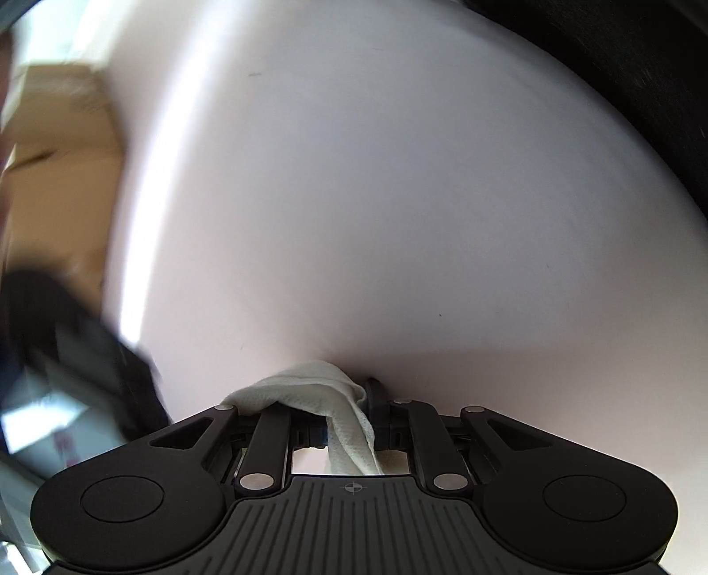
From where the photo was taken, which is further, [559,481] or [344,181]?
[344,181]

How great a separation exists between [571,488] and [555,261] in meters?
0.077

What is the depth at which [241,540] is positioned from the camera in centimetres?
4.4

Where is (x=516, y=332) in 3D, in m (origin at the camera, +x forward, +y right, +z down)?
(0.115, 0.061, 0.010)

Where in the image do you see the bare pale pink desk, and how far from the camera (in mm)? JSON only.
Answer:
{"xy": [398, 199], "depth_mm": 128}

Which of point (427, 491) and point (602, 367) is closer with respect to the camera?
point (427, 491)

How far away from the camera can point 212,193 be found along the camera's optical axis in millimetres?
189

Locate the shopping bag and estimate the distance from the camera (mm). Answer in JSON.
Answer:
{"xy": [328, 394], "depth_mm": 111}

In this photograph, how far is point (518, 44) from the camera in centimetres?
8.3

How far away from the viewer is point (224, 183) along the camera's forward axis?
0.594ft

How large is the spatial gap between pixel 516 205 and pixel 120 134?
1.202 feet

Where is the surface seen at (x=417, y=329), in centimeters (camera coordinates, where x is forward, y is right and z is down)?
(13.8, 2.6, 1.0)

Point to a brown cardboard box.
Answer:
[58, 146]

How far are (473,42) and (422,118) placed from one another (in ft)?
0.132

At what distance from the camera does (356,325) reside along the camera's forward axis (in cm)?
15.4

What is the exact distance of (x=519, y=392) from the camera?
11.9 centimetres

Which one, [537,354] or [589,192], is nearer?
[589,192]

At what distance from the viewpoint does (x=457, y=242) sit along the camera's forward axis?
0.392 feet

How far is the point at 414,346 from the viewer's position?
0.140 metres

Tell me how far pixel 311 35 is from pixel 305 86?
0.031 m
